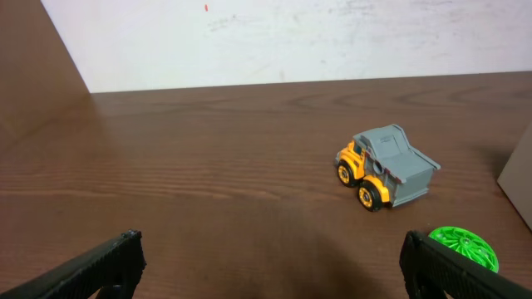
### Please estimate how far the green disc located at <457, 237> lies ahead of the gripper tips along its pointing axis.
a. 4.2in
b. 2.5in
a.

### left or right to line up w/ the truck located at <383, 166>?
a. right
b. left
a.

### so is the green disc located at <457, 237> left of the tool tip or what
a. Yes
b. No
b.

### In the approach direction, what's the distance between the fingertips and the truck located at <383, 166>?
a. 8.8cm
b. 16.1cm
b.

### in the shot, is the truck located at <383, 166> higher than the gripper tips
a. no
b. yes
b.

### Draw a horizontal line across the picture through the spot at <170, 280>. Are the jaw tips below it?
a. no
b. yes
a.

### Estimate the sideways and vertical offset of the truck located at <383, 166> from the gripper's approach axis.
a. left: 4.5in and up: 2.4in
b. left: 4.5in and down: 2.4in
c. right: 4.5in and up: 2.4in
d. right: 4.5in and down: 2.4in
d.

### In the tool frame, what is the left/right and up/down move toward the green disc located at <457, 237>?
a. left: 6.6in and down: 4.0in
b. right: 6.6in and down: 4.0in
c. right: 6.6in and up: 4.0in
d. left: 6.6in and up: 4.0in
b.

